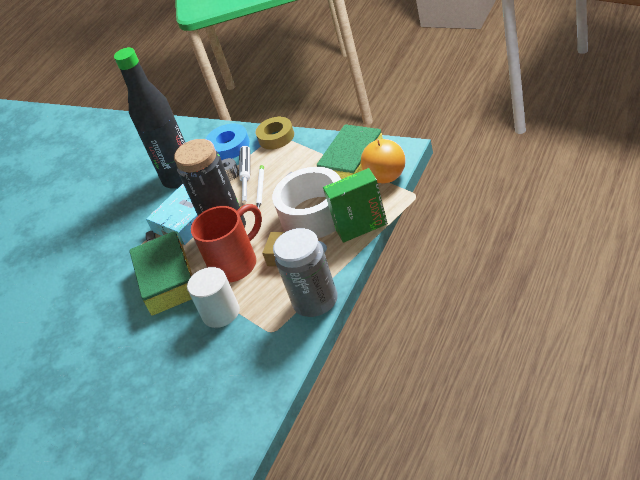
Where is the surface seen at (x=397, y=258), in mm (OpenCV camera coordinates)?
(185, 44, 2100)

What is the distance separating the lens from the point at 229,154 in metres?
1.397

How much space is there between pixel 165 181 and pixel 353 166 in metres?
0.307

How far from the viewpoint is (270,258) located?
119.4cm

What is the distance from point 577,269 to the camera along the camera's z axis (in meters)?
1.946

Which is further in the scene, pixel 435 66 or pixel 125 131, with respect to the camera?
pixel 435 66

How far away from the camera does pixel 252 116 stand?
2.665 meters

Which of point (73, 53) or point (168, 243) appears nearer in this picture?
point (168, 243)

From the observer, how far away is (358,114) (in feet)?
8.353

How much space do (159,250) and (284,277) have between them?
0.236 meters

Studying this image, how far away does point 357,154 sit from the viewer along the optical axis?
4.250ft

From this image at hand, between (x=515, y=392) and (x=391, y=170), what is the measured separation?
72.1 cm

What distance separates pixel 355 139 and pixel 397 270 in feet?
2.601

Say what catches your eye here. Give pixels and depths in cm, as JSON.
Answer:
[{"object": "bottle", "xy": [151, 118], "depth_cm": 129.1}, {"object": "screwdriver", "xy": [244, 169], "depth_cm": 134.8}]

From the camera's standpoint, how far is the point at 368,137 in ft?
4.324

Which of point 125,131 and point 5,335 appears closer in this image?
point 5,335

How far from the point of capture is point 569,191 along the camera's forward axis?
2.124 metres

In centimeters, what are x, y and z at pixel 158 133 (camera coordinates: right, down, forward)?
(-24.0, -15.8, 131.0)
